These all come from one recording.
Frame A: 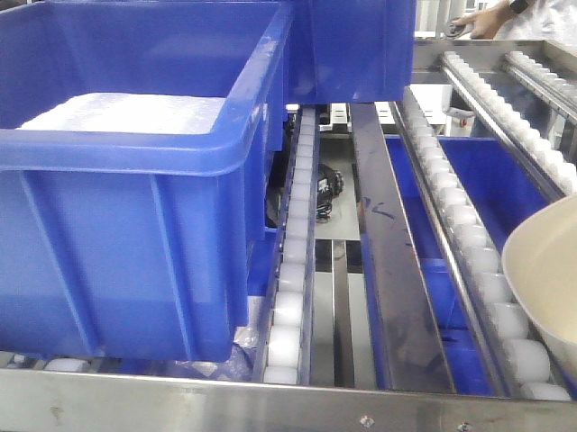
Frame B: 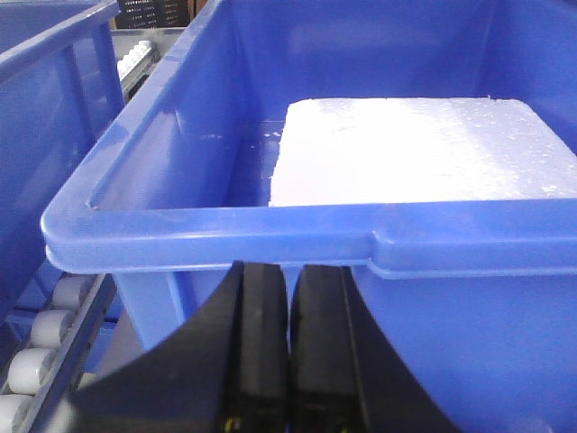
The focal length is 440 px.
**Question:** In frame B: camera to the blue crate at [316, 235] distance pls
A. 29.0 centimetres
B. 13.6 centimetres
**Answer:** B.

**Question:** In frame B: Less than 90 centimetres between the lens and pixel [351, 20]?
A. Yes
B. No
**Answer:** A.

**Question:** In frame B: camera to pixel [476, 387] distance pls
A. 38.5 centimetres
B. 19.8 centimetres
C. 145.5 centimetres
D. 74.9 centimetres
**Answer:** B.

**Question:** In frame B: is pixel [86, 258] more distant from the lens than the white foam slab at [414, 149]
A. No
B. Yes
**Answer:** A.

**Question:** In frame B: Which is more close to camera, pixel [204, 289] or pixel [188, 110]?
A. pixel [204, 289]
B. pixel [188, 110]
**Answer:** A.

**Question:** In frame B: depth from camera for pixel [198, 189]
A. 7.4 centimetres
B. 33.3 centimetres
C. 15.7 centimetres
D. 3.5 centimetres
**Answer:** B.

